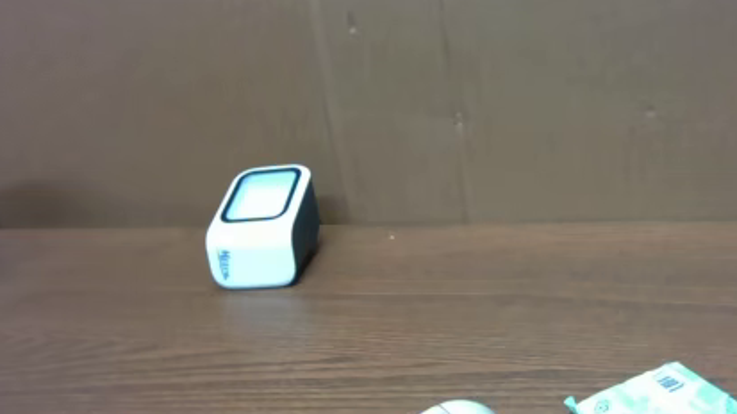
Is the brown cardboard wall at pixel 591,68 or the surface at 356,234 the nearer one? brown cardboard wall at pixel 591,68
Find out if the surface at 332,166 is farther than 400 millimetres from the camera yes
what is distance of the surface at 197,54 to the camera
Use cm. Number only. 70.8
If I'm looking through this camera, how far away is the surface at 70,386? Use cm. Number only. 48.6
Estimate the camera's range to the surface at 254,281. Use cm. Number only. 58.2
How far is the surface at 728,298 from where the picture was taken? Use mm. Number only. 419
